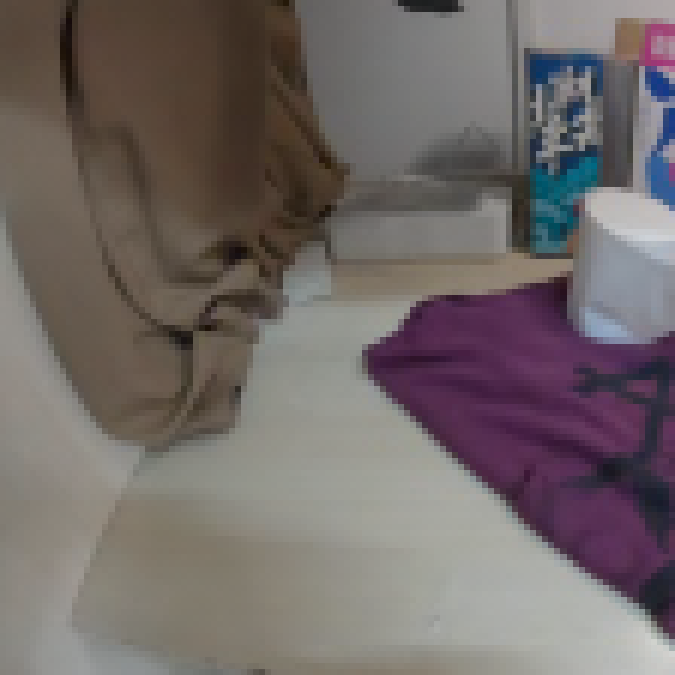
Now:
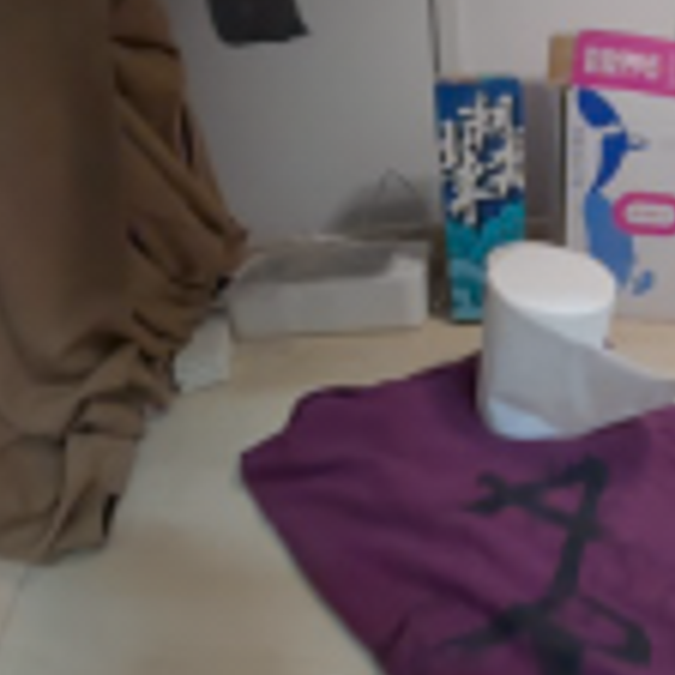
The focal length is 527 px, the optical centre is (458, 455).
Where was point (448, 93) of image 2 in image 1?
[539, 62]
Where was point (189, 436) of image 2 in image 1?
[304, 339]
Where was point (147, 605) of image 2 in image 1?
[285, 471]
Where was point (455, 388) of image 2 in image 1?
[548, 301]
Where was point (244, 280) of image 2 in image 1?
[345, 209]
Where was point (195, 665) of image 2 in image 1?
[341, 515]
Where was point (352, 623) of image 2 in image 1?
[483, 473]
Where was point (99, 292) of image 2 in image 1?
[236, 204]
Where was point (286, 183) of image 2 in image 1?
[371, 130]
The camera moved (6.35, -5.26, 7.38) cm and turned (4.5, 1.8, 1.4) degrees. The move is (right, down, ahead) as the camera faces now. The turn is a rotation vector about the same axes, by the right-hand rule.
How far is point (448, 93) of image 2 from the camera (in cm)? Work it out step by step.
Match in image 1: (539, 62)
Lens distortion: too large to triangulate
Estimated depth ~ 33.8 cm
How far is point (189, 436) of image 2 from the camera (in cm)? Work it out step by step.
Match in image 1: (304, 339)
Lens distortion: too large to triangulate
Estimated depth ~ 40.3 cm
